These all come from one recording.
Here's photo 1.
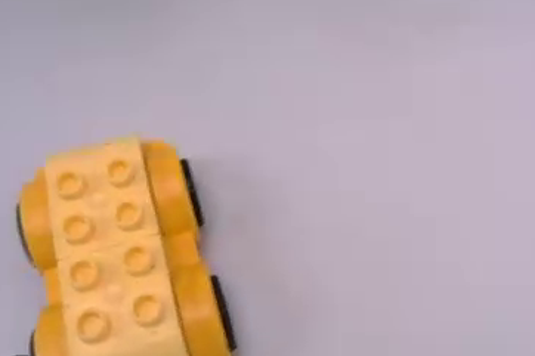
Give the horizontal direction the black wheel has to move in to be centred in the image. right
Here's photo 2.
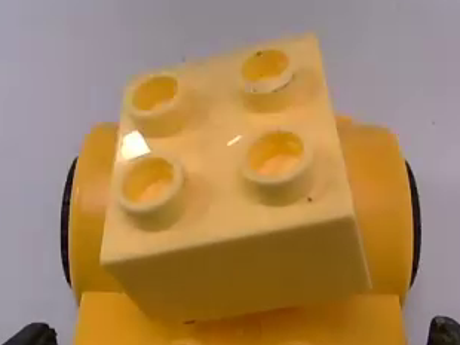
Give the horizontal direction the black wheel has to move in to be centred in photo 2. right
